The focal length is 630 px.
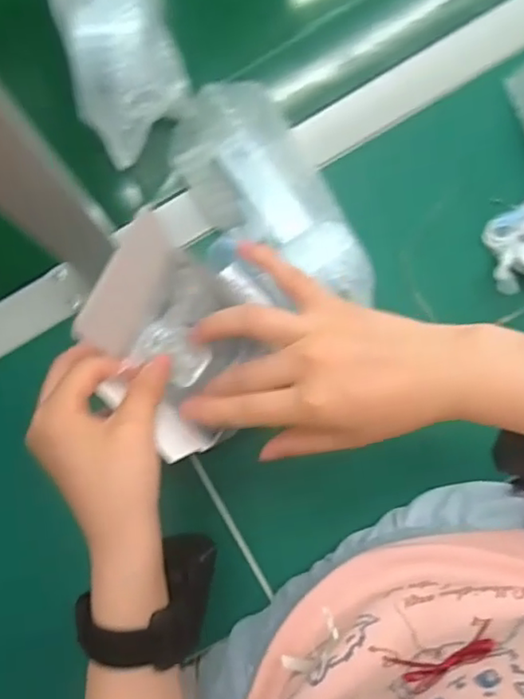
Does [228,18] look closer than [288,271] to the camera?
No

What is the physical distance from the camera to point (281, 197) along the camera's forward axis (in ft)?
1.620

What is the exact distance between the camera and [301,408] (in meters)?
0.319

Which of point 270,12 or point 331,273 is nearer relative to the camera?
point 331,273

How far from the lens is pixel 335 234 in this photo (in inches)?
18.86

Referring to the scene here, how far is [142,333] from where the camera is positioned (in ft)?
1.147

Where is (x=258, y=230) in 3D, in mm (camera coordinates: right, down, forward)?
(-4, -87, 484)

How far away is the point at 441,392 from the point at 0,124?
24.4 cm

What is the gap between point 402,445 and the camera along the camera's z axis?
524 millimetres

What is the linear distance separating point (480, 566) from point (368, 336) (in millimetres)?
136

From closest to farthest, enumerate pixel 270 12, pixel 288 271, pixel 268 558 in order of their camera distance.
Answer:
pixel 288 271 < pixel 268 558 < pixel 270 12

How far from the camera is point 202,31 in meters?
1.019

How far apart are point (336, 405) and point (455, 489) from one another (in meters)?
0.210

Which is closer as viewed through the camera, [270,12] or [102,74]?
[102,74]

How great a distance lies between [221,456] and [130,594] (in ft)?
0.694

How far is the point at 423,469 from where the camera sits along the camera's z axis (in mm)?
519

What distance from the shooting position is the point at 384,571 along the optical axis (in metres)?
0.345

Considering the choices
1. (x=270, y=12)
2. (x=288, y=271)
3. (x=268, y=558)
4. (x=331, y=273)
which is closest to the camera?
(x=288, y=271)

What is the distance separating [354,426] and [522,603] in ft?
0.371

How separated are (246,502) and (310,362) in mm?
235

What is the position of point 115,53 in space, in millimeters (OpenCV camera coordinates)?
(-113, -223, 503)

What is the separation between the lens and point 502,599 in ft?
0.971

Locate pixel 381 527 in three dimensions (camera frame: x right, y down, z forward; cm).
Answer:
(8.7, 13.0, 45.3)
